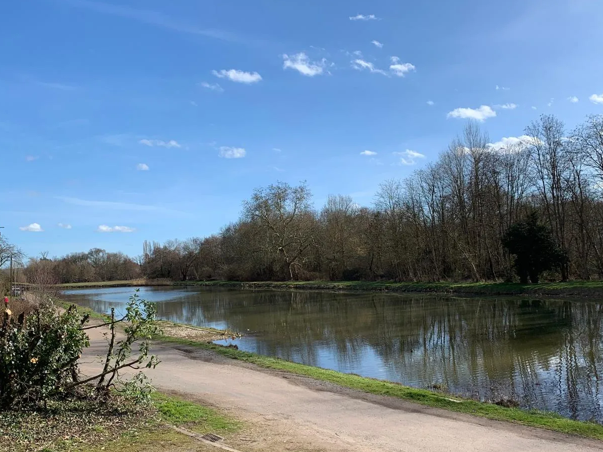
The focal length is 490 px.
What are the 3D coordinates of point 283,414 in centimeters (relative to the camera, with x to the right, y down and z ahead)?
(-32, 342, 886)

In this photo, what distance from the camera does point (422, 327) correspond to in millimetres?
23684

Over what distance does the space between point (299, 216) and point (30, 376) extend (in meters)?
66.5

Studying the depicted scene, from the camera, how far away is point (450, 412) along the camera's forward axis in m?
9.09

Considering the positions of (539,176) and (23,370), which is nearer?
(23,370)

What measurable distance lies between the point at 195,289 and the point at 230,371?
65.2 metres

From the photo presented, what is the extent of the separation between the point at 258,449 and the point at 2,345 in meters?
4.23

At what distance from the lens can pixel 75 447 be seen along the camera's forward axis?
635cm

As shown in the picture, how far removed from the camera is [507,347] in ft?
55.2

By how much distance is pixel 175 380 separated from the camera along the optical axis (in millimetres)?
12061

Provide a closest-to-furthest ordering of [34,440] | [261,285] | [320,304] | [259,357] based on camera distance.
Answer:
1. [34,440]
2. [259,357]
3. [320,304]
4. [261,285]

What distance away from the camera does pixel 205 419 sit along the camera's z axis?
8.21 metres

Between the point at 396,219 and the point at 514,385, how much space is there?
4704 centimetres

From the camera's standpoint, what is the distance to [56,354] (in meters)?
7.80

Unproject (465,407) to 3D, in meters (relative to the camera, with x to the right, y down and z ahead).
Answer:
(3.15, 3.51, 9.44)

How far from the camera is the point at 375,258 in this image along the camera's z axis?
61876mm

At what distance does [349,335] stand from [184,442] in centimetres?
1634

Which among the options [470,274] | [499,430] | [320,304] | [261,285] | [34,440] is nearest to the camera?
[34,440]

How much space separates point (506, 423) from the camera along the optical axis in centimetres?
831

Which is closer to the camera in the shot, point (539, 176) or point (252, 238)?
point (539, 176)

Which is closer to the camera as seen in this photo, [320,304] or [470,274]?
[320,304]

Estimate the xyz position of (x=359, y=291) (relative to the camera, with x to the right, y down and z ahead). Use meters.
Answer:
(6.33, 7.15, 53.38)

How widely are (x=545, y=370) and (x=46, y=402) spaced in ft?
39.3
